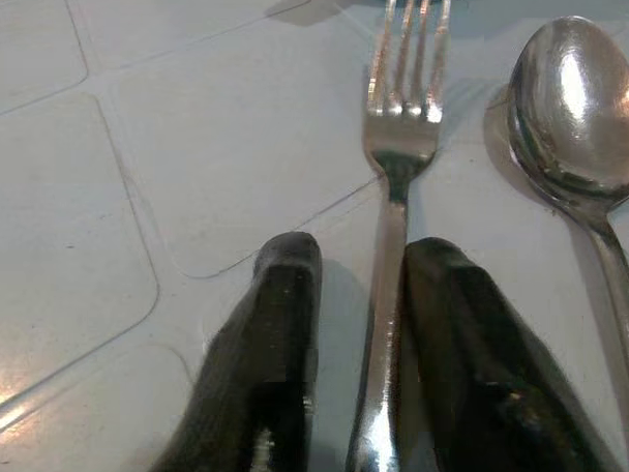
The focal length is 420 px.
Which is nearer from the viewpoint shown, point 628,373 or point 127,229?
point 628,373

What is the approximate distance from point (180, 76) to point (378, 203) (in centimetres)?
9.3

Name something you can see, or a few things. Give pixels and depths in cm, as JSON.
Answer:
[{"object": "spoon", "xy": [578, 110], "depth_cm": 11.4}, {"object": "fork", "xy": [400, 140], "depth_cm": 12.8}]

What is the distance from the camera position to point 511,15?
0.176 metres

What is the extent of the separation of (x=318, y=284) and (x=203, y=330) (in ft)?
0.093

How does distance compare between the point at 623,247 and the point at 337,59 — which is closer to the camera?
the point at 623,247

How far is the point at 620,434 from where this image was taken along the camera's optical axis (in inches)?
3.17

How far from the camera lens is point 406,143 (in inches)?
5.02

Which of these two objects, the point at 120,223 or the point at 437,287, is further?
the point at 120,223

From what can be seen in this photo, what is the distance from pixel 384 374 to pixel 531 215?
0.203 feet

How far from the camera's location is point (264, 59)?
0.161 metres

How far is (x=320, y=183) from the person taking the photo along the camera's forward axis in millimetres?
121

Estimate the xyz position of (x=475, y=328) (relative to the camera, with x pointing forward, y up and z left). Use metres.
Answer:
(0.066, -0.015, -0.026)

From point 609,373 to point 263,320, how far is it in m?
0.074

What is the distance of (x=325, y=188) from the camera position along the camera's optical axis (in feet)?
0.392

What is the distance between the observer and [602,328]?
0.308ft

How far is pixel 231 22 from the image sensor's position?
0.179 m

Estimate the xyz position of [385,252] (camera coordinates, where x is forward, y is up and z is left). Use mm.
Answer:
(107, -4, -18)
